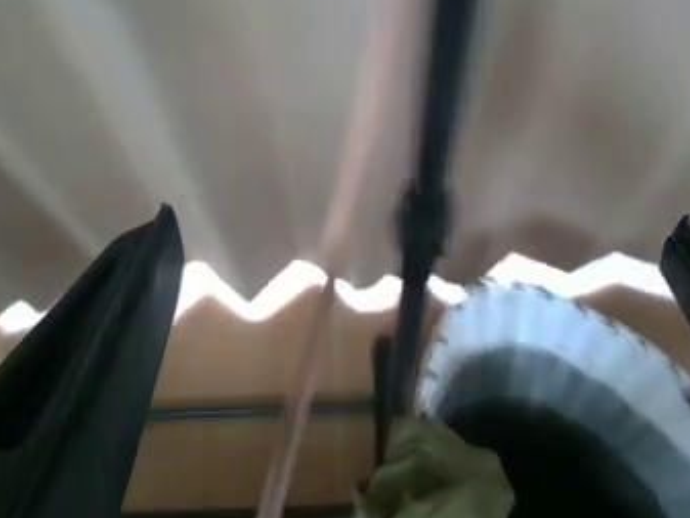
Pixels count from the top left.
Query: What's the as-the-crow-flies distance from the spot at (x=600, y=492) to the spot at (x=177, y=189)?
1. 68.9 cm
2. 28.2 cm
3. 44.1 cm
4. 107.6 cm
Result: 1. 68.9 cm
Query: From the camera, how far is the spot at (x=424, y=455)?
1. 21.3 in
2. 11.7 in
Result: 1. 21.3 in
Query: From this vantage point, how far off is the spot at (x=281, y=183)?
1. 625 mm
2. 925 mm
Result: 2. 925 mm
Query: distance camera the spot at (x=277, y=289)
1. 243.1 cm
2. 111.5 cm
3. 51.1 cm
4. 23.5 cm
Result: 2. 111.5 cm
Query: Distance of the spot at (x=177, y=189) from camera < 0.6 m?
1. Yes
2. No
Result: 2. No
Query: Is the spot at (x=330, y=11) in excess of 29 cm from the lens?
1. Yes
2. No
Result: 1. Yes
